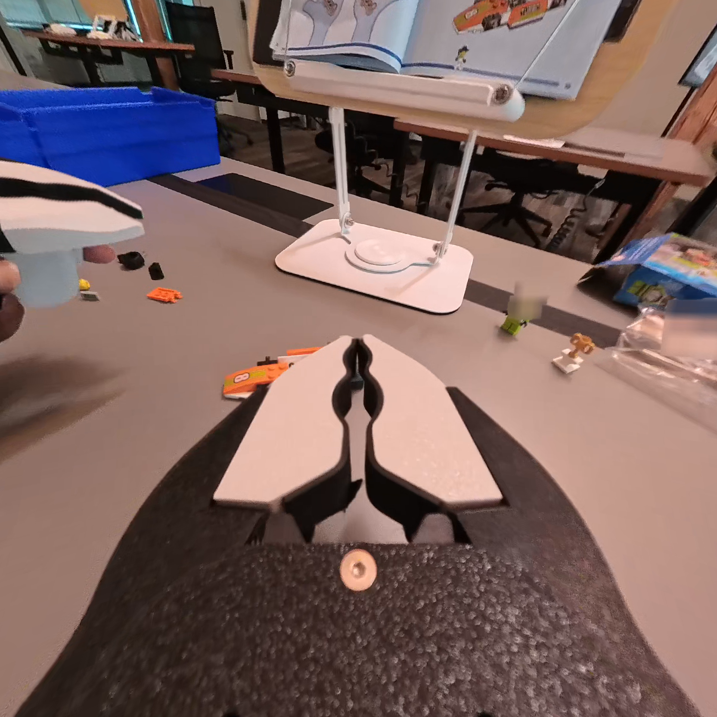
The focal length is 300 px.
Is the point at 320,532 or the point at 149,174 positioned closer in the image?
the point at 320,532

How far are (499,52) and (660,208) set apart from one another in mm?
2476

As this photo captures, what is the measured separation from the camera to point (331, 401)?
0.296 feet

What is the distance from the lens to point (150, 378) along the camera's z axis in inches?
9.24

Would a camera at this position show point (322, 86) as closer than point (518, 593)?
No

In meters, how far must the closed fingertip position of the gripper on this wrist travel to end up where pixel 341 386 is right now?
0.051

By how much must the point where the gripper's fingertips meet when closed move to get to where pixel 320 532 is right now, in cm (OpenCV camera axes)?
(-2.1, 10.6, 2.4)

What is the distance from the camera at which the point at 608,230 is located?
6.818 feet

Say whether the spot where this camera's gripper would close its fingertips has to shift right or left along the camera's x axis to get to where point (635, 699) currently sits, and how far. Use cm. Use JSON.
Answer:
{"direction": "right", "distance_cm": 3.5}

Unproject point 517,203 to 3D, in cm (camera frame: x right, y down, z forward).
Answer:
(103.9, -101.3, 196.3)

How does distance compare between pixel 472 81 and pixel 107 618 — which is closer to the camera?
pixel 107 618

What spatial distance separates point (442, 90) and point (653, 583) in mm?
344

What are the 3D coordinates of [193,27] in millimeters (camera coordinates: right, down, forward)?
(-1660, -3329, 3022)

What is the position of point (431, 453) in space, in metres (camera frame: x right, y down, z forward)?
(0.018, 0.023, 0.074)

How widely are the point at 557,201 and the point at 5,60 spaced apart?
7.694 m

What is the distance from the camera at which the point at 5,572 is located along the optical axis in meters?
0.146

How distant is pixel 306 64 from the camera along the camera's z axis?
0.265 metres

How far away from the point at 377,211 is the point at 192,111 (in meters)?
0.386

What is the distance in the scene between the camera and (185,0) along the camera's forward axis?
4.103 metres

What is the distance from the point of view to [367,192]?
2333 millimetres

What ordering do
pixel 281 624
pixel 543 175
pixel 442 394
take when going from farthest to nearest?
pixel 543 175 > pixel 442 394 > pixel 281 624

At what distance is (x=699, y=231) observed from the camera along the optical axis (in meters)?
2.537

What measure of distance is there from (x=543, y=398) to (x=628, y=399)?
0.246 ft

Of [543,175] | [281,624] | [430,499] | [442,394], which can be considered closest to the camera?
[281,624]

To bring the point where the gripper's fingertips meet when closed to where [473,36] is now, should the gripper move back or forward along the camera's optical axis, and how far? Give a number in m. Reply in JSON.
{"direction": "forward", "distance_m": 0.076}

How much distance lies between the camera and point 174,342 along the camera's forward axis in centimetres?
26.4

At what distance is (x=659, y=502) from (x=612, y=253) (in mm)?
1796
